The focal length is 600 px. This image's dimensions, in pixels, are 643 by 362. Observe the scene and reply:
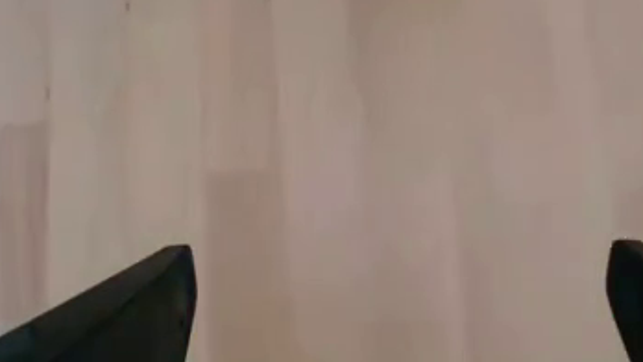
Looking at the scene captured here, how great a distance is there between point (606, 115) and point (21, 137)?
0.350 metres

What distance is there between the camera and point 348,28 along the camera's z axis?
368 millimetres

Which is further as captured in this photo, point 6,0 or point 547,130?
point 6,0

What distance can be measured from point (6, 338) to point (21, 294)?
310 millimetres

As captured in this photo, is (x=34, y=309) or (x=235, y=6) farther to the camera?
(x=235, y=6)

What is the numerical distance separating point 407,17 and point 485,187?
0.376ft

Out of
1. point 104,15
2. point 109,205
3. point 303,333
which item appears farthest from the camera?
point 104,15

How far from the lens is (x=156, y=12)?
1.246 feet

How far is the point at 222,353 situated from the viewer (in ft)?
1.096

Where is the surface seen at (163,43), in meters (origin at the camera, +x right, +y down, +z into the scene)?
(-0.097, -0.085, 0.375)

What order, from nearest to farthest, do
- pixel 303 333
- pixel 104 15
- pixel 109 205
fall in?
pixel 303 333 → pixel 109 205 → pixel 104 15

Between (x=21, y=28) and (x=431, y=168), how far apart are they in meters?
0.271

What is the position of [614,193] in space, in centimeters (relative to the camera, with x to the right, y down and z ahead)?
(16.7, 0.7, 33.5)

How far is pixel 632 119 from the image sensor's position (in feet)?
1.126

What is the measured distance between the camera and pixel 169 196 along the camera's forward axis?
1.163 ft

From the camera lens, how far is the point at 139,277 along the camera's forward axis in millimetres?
92

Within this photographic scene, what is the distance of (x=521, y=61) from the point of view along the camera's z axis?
1.166 feet

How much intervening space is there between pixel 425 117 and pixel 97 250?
20.6 cm

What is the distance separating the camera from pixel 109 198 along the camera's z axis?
1.172 ft

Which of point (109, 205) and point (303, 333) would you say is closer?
point (303, 333)

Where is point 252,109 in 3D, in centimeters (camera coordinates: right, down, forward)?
(-4.1, -4.2, 36.2)

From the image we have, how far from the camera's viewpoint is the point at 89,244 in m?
0.352

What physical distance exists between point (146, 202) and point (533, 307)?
0.747 ft
